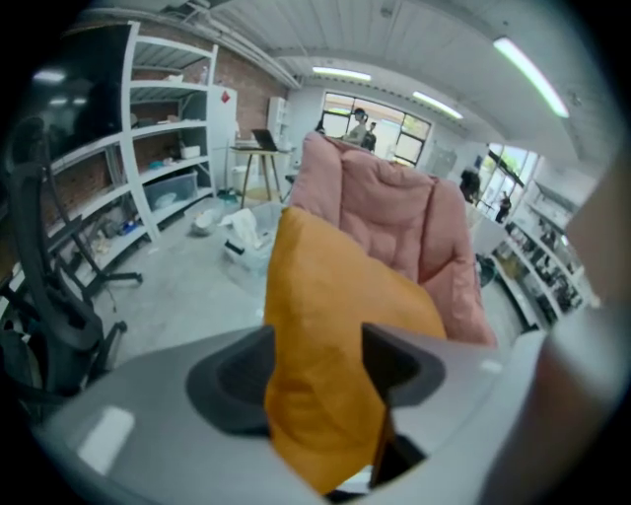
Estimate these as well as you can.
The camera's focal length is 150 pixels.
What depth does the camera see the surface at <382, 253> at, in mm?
491mm.
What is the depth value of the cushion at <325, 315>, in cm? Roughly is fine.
14cm.
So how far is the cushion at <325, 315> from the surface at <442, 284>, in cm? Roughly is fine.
50cm.
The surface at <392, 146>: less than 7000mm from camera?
Yes.
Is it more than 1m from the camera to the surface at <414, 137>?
Yes.
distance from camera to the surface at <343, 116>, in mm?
3441mm.
